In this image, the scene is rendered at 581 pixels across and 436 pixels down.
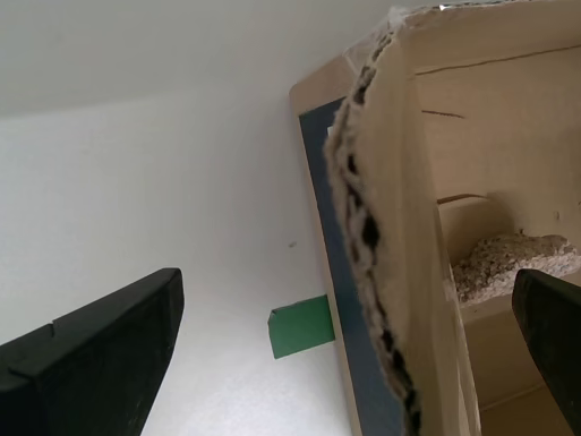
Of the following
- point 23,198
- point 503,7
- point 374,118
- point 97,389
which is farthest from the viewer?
point 23,198

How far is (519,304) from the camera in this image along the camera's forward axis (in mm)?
105

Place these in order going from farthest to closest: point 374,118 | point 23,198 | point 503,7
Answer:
point 23,198, point 503,7, point 374,118

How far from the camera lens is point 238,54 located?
0.670 ft

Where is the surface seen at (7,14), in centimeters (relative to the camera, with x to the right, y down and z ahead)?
(-11.3, -8.2, 18.1)

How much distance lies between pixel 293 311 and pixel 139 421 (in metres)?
0.139

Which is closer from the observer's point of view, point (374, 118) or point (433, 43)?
point (374, 118)

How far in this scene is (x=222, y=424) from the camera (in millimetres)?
222

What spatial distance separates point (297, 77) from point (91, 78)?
0.090m

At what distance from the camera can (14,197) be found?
18.9cm

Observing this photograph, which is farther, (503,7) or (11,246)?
(11,246)

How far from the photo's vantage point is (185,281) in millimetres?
210

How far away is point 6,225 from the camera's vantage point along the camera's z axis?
190 mm

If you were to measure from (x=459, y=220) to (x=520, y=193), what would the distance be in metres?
0.042

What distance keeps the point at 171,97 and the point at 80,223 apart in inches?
2.65

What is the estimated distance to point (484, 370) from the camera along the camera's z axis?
0.251 meters

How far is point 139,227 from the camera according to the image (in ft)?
0.664

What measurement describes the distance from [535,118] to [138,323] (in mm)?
239

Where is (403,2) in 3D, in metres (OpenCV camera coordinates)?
(0.057, -0.108, 0.221)

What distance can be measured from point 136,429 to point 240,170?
0.138 metres

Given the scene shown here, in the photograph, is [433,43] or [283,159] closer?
[433,43]

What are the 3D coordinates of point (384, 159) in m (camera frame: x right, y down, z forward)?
(0.009, -0.006, 0.043)

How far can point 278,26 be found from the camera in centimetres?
20.7
